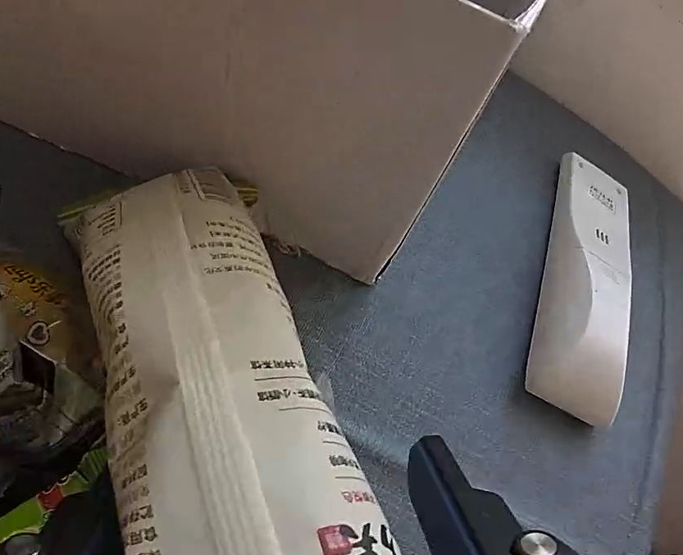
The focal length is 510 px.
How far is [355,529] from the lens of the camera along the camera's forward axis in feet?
0.228

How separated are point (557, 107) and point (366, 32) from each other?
24.7 centimetres

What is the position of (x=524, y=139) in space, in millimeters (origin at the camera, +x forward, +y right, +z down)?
(270, 106, -79)

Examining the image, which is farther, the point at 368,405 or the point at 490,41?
the point at 368,405

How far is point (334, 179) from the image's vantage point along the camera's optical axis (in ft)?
0.493

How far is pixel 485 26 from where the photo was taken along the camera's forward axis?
94 millimetres

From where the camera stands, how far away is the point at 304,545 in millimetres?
64

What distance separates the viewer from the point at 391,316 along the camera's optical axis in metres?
0.192

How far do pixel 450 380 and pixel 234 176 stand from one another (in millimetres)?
108

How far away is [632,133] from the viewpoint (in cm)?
29.3

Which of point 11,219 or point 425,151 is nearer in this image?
point 425,151

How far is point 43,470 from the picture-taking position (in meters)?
0.105

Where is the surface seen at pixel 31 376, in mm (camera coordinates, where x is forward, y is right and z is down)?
(107, -77, 24)

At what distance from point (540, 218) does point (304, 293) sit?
0.434ft

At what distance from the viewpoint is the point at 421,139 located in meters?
0.126

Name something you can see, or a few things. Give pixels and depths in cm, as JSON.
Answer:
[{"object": "white box", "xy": [203, 78], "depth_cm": 13.1}, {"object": "long snack pack", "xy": [221, 448], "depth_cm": 7.2}]

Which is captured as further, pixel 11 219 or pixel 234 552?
pixel 11 219

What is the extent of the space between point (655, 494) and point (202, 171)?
0.778ft
